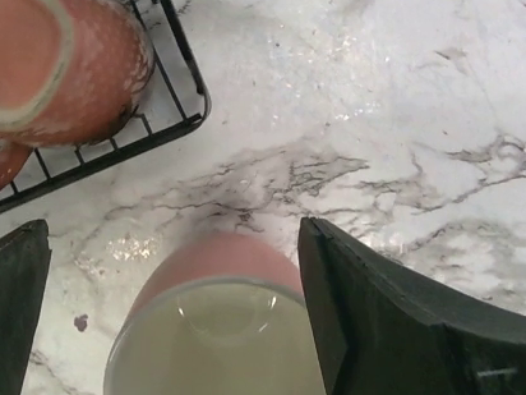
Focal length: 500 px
Question: Left or right: which way must the jaws travel to line up with the mug at (212, 380)?
Answer: right

Question: If I'm looking through this camera, how far away is the mug at (212, 380)?
Answer: 9.0 inches

